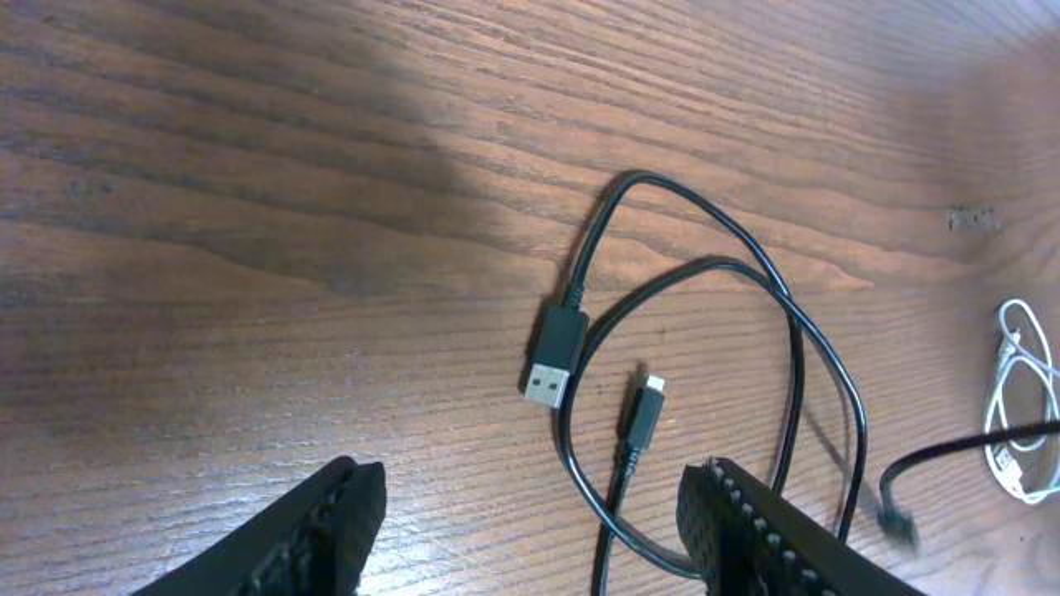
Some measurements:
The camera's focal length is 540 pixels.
Compared to 3 cm, is the black USB plug at column 557, row 348 wider? Answer yes or no.
No.
Estimate the actual length of the black USB plug at column 557, row 348. Round it.
3 cm.
Camera-to-black USB plug at column 557, row 348 range? Round it.
18 cm.
